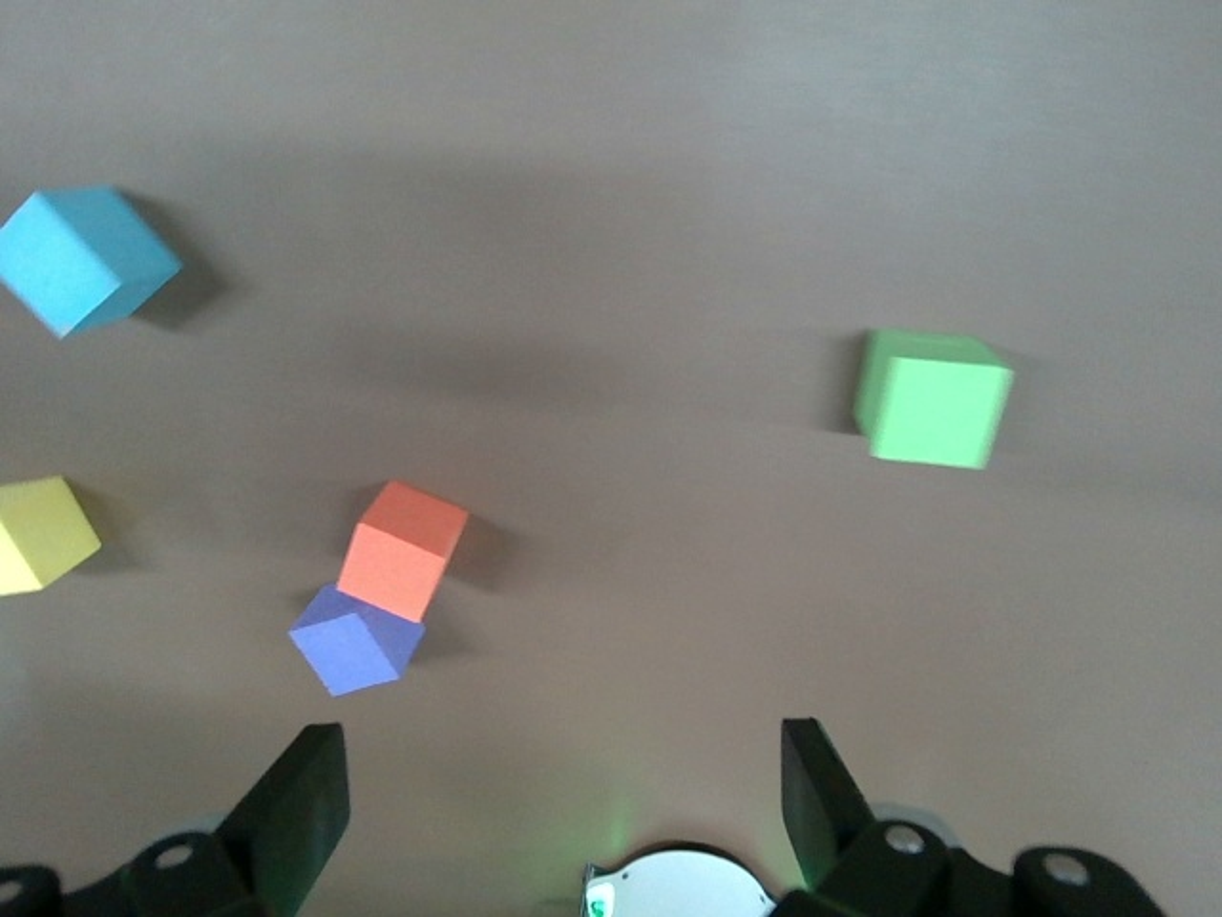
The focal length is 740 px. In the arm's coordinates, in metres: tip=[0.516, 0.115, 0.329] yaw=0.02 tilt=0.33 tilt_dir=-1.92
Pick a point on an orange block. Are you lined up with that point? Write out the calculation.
Orange block: pixel (409, 530)
Going straight down, the gripper lands at: (656, 338)
Gap right in the picture: about -0.159 m
Gap up in the picture: about -0.118 m
Picture right, in the arm's axes = (cos(yaw), sin(yaw)) = (cos(0.02), sin(0.02)) = (1.000, 0.020)
Picture up, in the arm's axes = (-sin(yaw), cos(yaw)) = (-0.020, 1.000)
Move = gap right * picture right + gap up * picture up = -0.159 * (1.000, 0.020) + (-0.118) * (-0.020, 1.000) = (-0.157, -0.121) m
Target = tip + move = (0.516, 0.115) + (-0.157, -0.121) = (0.359, -0.006) m
Length of the move = sqrt((-0.157)^2 + (-0.121)^2) = 0.198 m
Lined up (within 0.02 m)? 0.198 >= 0.02, so no
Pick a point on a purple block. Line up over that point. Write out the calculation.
Purple block: pixel (358, 644)
Going straight down, the gripper lands at: (656, 338)
Gap right in the picture: about -0.204 m
Gap up in the picture: about -0.206 m
Picture right, in the arm's axes = (cos(yaw), sin(yaw)) = (cos(0.02), sin(0.02)) = (1.000, 0.020)
Picture up, in the arm's axes = (-sin(yaw), cos(yaw)) = (-0.020, 1.000)
Move = gap right * picture right + gap up * picture up = -0.204 * (1.000, 0.020) + (-0.206) * (-0.020, 1.000) = (-0.200, -0.210) m
Target = tip + move = (0.516, 0.115) + (-0.200, -0.210) = (0.316, -0.095) m
Length of the move = sqrt((-0.200)^2 + (-0.210)^2) = 0.290 m
Already lined up (within 0.02 m)? 0.290 >= 0.02, so no
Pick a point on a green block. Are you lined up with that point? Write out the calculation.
Green block: pixel (930, 392)
Going straight down, the gripper lands at: (656, 338)
Gap right in the picture: about 0.155 m
Gap up in the picture: about -0.013 m
Picture right, in the arm's axes = (cos(yaw), sin(yaw)) = (cos(0.02), sin(0.02)) = (1.000, 0.020)
Picture up, in the arm's axes = (-sin(yaw), cos(yaw)) = (-0.020, 1.000)
Move = gap right * picture right + gap up * picture up = 0.155 * (1.000, 0.020) + (-0.013) * (-0.020, 1.000) = (0.155, -0.010) m
Target = tip + move = (0.516, 0.115) + (0.155, -0.010) = (0.671, 0.105) m
Length of the move = sqrt(0.155^2 + (-0.010)^2) = 0.155 m
Lined up (within 0.02 m)? 0.155 >= 0.02, so no
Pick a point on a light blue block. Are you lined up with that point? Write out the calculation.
Light blue block: pixel (83, 258)
Going straight down, the gripper lands at: (656, 338)
Gap right in the picture: about -0.324 m
Gap up in the picture: about 0.059 m
Picture right, in the arm's axes = (cos(yaw), sin(yaw)) = (cos(0.02), sin(0.02)) = (1.000, 0.020)
Picture up, in the arm's axes = (-sin(yaw), cos(yaw)) = (-0.020, 1.000)
Move = gap right * picture right + gap up * picture up = -0.324 * (1.000, 0.020) + 0.059 * (-0.020, 1.000) = (-0.325, 0.053) m
Target = tip + move = (0.516, 0.115) + (-0.325, 0.053) = (0.191, 0.168) m
Length of the move = sqrt((-0.325)^2 + 0.053^2) = 0.329 m
Lined up (within 0.02 m)? 0.329 >= 0.02, so no
